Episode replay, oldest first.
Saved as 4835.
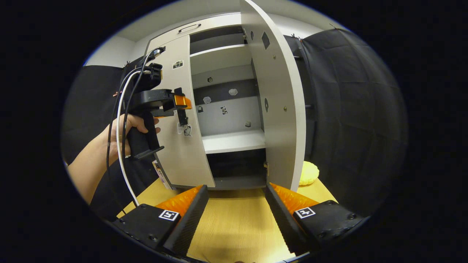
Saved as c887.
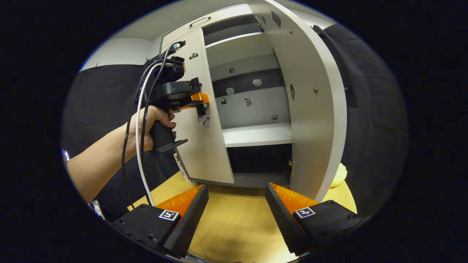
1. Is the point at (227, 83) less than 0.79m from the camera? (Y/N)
Y.
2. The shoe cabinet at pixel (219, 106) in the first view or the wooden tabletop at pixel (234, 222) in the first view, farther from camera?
Looks like the shoe cabinet.
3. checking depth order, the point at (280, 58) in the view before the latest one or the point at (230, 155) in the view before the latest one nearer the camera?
The point at (280, 58) in the view before the latest one is closest.
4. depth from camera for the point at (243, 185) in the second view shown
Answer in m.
I'd estimate 0.458m.
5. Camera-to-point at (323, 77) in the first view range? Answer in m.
0.615m.
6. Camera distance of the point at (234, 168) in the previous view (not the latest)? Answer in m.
That's 0.641m.
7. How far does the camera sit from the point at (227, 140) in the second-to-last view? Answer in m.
It's roughly 0.552m from the lens.
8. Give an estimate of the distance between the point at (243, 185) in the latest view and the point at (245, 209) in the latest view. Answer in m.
0.136m
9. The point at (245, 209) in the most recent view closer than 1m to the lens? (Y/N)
Y.
